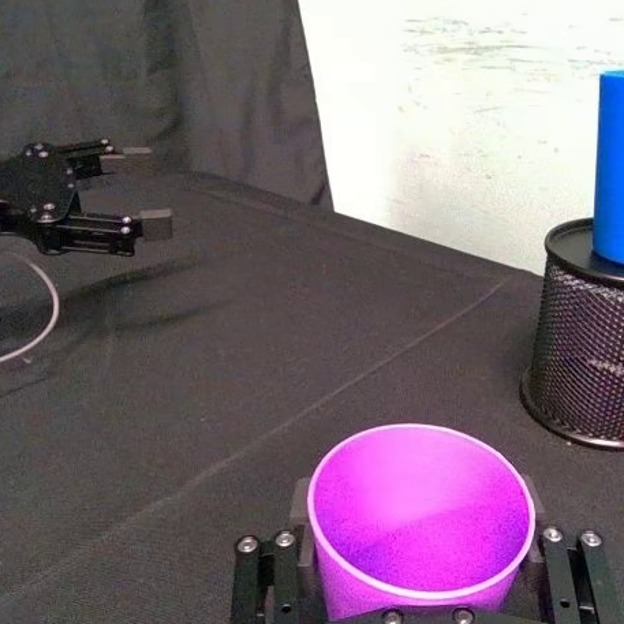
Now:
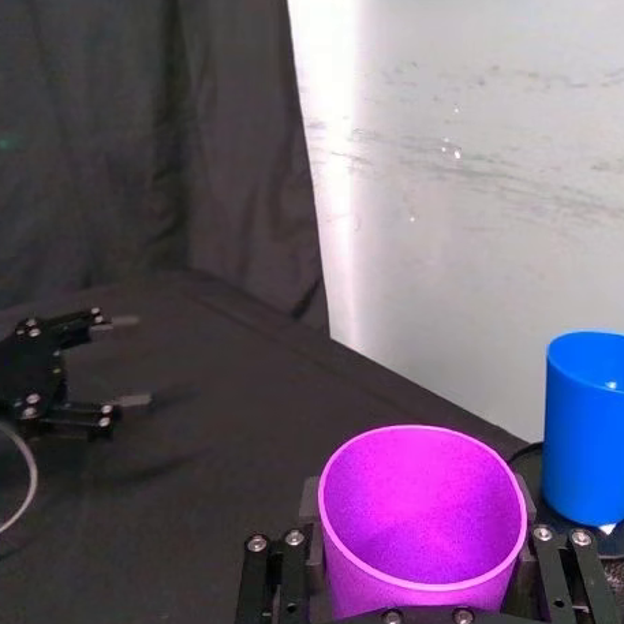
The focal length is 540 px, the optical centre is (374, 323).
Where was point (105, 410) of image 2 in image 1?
[126, 220]
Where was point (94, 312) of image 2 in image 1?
[104, 142]
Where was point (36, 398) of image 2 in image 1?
[51, 206]
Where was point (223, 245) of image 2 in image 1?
[224, 147]
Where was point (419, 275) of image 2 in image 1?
[427, 170]
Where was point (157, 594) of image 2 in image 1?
[194, 403]
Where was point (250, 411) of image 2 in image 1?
[269, 269]
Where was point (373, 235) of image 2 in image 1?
[377, 135]
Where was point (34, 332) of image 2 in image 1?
[44, 154]
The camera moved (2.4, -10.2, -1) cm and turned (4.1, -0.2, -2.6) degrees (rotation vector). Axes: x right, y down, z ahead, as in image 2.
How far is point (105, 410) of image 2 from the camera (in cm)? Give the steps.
Match in image 1: (126, 220)
Lens distortion: small
With the camera's turn undone = (126, 220) rotated by (-4.1, 0.2, 2.6) degrees = (135, 249)
Parallax in y = 249 - 410 = -161 px
Pixels from centre = 249 - 323 = -74 px
Depth = (focal length * move down - pixels from centre * move ahead) / parallax = (540 * (-10.2) - (-74) * (-1)) / (-161) = (-5508 - 74) / (-161) = -5582 / (-161) = 34.7 cm
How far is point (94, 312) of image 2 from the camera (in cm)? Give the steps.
Match in image 1: (104, 142)
Lens distortion: small
With the camera's turn undone = (104, 142) rotated by (-4.1, 0.2, 2.6) degrees = (120, 173)
Parallax in y = 173 - 312 = -139 px
Pixels from centre = 173 - 323 = -150 px
Depth = (focal length * move down - pixels from centre * move ahead) / parallax = (540 * (-10.2) - (-150) * (-1)) / (-139) = (-5508 - 150) / (-139) = -5658 / (-139) = 40.7 cm
